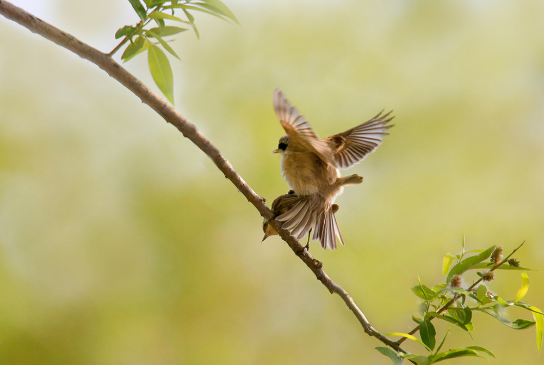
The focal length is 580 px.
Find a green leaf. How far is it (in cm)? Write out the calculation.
Location: (195, 8)
Edge pixels: (164, 6), (228, 20)
Apparent span = sqrt((228 - 164)^2 + (20 - 6)^2) = 66 px
Actual span: about 4.5 cm
Distance = focal length * actual span / apparent span = 580 * 4.5 / 66 = 39.5 cm
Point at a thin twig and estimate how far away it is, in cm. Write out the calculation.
Location: (458, 294)
Edge pixels: (397, 344), (524, 243)
Apparent span = sqrt((524 - 397)^2 + (344 - 243)^2) = 162 px
Actual span: about 11.0 cm
Distance = focal length * actual span / apparent span = 580 * 11.0 / 162 = 39.4 cm
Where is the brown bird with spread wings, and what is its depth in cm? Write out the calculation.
Location: (320, 169)
Edge pixels: (299, 239), (327, 137)
Apparent span = sqrt((327 - 299)^2 + (239 - 137)^2) = 106 px
Actual span: about 9.6 cm
Distance = focal length * actual span / apparent span = 580 * 9.6 / 106 = 52.5 cm
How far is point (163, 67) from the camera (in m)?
0.421
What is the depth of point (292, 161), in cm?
52.1
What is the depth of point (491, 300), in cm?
38.2
